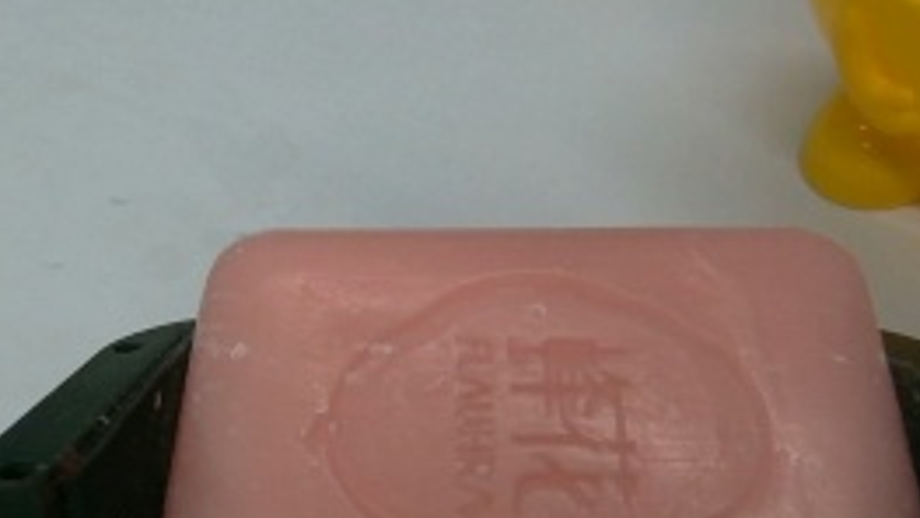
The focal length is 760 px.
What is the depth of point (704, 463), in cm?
7.3
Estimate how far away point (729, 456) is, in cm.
7.3
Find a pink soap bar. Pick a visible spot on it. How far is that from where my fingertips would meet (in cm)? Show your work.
Where the fingertips would meet: pixel (513, 379), depth ~ 11.2 cm
Pink soap bar: pixel (543, 498), depth ~ 7.2 cm
Ahead = object depth - fingertip depth = 7.2 - 11.2 = -4.0 cm
Right of the fingertips ~ 0.0 cm
Down from the fingertips ~ 0.9 cm
Distance = sqrt(ahead**2 + right**2 + down**2) = sqrt((-4.0)**2 + 0.0**2 + 0.9**2) = 4.1 cm
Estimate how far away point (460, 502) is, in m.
0.07
